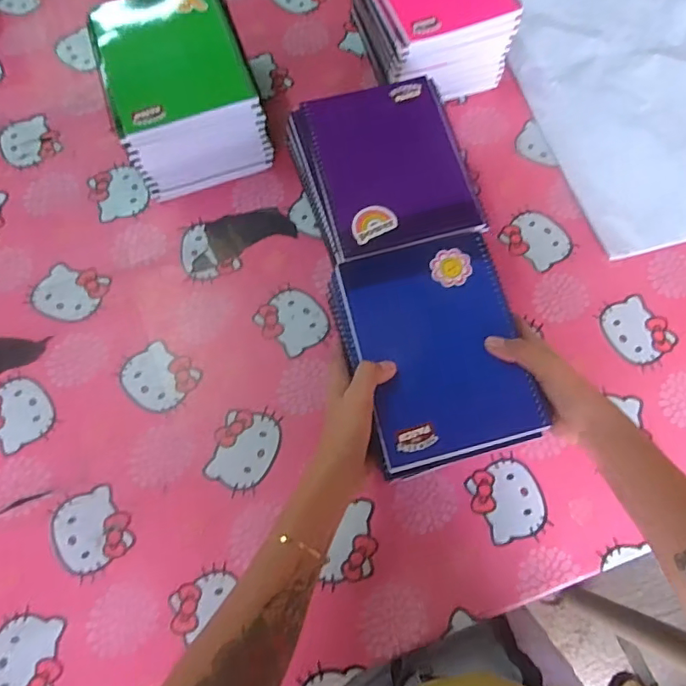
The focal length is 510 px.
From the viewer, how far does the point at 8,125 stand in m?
0.722

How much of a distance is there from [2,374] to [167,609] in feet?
1.070

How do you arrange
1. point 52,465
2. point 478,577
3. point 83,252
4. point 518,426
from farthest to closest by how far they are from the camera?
point 83,252 → point 52,465 → point 478,577 → point 518,426

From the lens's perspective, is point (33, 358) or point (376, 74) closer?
point (33, 358)

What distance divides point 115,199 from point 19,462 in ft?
1.101

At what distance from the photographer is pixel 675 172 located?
628 mm

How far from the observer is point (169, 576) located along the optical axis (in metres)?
0.536

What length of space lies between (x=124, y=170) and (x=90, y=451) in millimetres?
366

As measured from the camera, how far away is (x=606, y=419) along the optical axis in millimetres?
433

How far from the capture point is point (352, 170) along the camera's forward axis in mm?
532

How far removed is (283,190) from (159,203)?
0.528ft

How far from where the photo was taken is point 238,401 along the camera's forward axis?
1.907ft

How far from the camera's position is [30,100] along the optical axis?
0.738 meters

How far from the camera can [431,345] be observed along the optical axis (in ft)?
1.511

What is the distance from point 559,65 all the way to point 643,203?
23.9cm

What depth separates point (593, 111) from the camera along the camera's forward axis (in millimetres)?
656

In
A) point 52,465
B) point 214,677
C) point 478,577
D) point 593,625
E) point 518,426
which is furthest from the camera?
point 593,625

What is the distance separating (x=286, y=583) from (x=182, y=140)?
1.588ft

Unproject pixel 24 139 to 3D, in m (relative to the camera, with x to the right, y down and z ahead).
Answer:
(-0.433, -0.279, 0.713)

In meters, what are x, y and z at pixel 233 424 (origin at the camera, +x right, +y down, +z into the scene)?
(-0.120, 0.089, 0.576)

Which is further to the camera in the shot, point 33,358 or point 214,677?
point 33,358

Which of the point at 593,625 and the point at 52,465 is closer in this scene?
the point at 52,465

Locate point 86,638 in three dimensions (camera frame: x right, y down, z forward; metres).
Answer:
(-0.248, 0.288, 0.525)
